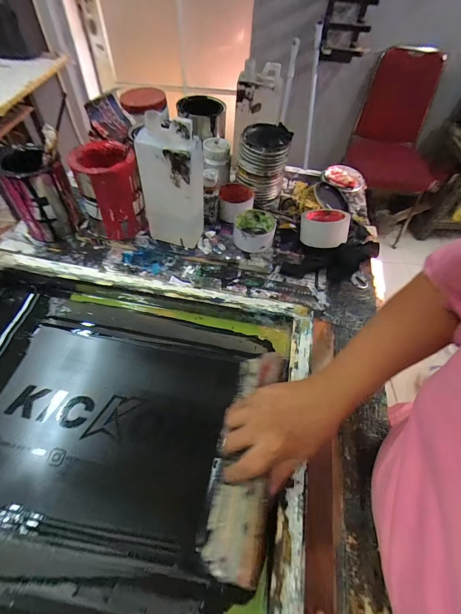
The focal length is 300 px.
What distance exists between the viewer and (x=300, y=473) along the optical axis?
13.92 inches

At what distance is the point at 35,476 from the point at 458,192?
7.497 ft

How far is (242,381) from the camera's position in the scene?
0.43 metres

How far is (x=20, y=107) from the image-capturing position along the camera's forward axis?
1453 millimetres

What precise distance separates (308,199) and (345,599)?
0.66 m

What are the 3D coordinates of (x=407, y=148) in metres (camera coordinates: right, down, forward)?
(1.066, -0.955, 1.826)

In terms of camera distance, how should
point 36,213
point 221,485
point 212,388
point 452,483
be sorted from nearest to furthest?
point 452,483
point 221,485
point 212,388
point 36,213

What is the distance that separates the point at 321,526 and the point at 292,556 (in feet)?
0.61

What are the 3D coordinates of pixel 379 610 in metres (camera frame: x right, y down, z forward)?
(0.158, 0.321, 0.321)

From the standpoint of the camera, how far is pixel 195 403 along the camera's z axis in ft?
1.47

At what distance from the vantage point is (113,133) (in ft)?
1.96

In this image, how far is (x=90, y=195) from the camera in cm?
53.6

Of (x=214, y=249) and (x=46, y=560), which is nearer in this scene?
(x=46, y=560)

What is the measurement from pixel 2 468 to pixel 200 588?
27.4cm

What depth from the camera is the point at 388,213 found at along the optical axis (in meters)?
2.00

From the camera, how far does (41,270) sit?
0.52 m

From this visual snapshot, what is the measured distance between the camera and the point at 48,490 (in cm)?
36.3

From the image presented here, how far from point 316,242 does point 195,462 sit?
1.478 ft

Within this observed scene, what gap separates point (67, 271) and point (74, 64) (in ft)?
5.78

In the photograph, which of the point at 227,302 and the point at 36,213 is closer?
the point at 227,302

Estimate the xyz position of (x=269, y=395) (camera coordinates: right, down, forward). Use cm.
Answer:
(4.4, 10.1, 34.5)

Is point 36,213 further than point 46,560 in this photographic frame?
Yes

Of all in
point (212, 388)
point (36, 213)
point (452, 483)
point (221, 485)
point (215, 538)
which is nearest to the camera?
point (452, 483)
